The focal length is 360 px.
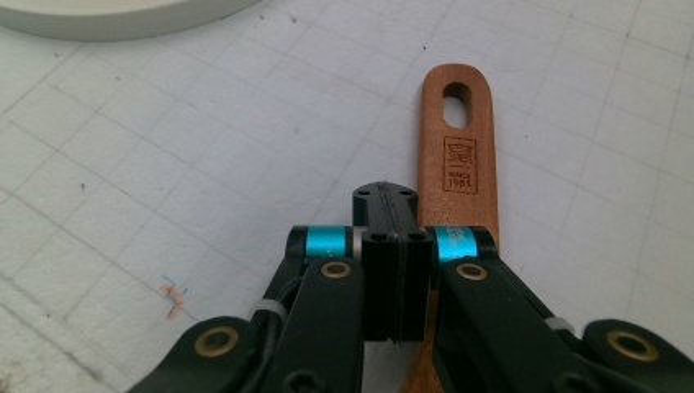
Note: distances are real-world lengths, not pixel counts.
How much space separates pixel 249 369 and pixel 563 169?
0.392 feet

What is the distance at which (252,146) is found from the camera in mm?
127

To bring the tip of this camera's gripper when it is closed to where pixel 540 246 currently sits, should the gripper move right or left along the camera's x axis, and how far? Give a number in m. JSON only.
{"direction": "right", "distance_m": 0.051}

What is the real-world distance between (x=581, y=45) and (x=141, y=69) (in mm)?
180

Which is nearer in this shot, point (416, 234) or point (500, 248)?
point (416, 234)

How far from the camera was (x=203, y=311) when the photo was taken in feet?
0.34

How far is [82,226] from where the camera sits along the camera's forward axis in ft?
0.38

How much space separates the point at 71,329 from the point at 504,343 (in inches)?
4.56

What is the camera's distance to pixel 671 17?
5.99 inches

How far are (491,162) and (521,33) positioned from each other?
73mm

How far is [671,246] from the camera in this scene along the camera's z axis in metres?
0.11

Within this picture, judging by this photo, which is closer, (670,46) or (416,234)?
(416,234)

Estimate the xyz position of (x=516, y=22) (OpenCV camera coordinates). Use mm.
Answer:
(73, -75, 152)

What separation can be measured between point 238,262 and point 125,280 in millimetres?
34

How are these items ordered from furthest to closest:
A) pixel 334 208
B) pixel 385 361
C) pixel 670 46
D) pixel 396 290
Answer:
pixel 670 46 → pixel 334 208 → pixel 385 361 → pixel 396 290

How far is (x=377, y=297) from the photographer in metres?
0.07

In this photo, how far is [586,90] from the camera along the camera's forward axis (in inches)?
5.36

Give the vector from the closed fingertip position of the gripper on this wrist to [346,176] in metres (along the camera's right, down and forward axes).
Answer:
(-0.010, -0.014, 0.008)

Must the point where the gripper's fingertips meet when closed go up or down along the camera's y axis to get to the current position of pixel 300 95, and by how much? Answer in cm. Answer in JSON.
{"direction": "up", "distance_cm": 4.6}

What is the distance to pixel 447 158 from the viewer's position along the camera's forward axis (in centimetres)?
11.3

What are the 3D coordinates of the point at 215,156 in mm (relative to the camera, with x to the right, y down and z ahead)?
(-46, -14, 125)

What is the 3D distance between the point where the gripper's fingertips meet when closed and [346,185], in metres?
0.02

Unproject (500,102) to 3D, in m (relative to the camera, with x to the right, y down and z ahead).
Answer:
(0.058, -0.036, 0.134)

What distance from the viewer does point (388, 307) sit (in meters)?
0.07

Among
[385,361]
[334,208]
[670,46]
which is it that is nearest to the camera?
[385,361]

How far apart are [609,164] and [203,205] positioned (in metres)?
0.14
